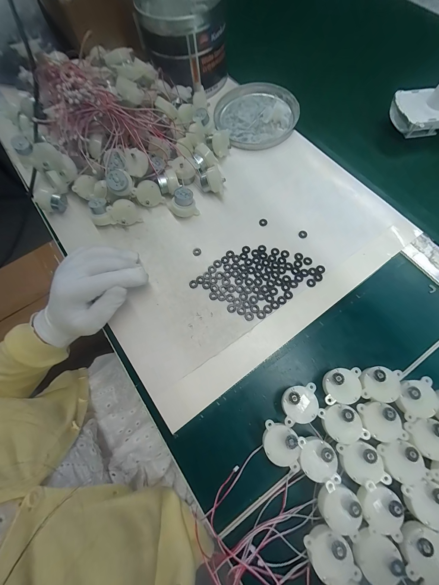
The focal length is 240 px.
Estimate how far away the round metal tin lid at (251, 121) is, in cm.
38.1
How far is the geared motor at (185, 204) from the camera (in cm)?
32.2
